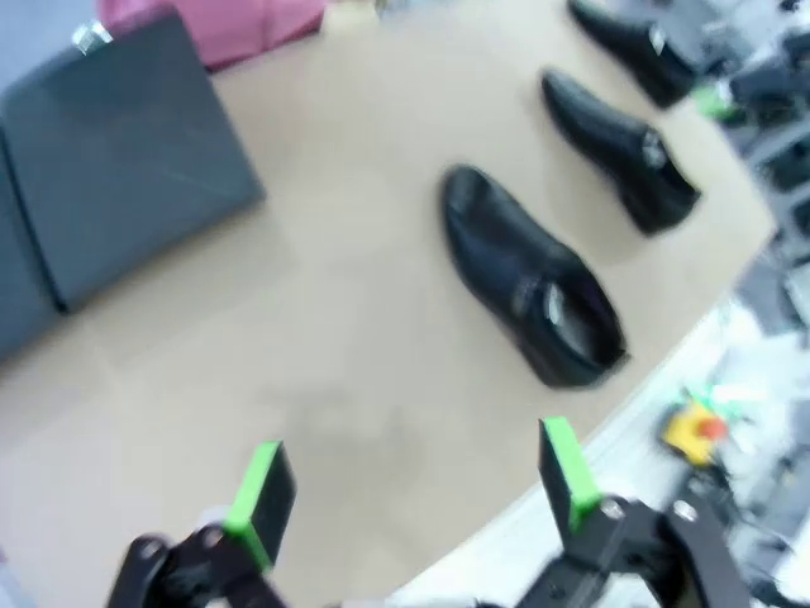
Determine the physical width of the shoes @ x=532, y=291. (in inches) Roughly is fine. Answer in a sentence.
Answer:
For the shoes @ x=532, y=291, the width is 4 inches.
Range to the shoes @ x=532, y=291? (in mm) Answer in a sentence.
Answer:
The depth of the shoes @ x=532, y=291 is 405 millimetres.
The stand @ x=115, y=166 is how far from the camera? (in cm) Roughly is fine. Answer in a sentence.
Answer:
The distance from the camera to the stand @ x=115, y=166 is 34 centimetres.
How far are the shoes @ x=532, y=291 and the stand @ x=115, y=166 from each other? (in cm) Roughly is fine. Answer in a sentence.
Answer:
The shoes @ x=532, y=291 and the stand @ x=115, y=166 sit about 40 centimetres from each other.
